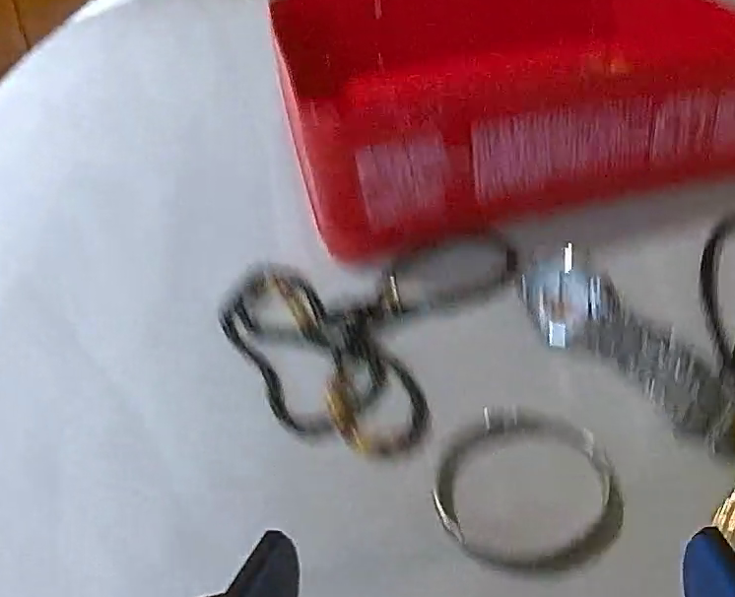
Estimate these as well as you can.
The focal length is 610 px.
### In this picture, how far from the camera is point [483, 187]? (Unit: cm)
23.2

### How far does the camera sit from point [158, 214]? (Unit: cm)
30.4

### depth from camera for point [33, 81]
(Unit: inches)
24.3

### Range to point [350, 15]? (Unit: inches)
15.2

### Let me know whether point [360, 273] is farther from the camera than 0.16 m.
Yep.

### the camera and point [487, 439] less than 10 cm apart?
Nope.

